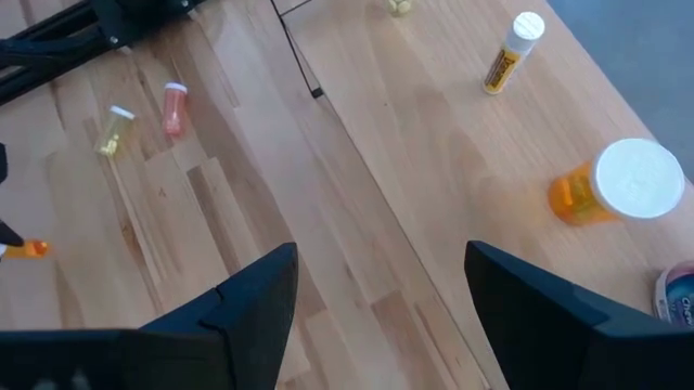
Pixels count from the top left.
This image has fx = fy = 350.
Which of point column 592, row 82 and the orange bottle at column 613, row 185 is at the greater distance from the camera?
point column 592, row 82
I want to know how far point column 646, row 93 is from the camera.
1234mm
How far into the scene is point column 594, row 142, counting from the camera?
259mm
Is it the case that point column 542, row 87 lies farther from the camera than point column 162, row 301? True or false?
false
From the viewpoint of this shot, is point column 31, row 153 under 300mm away? True or false?
false
How distant is the orange bottle at column 613, row 185 from point column 594, row 142?
85mm
How much distance separates the camera from point column 435, row 327?
383mm
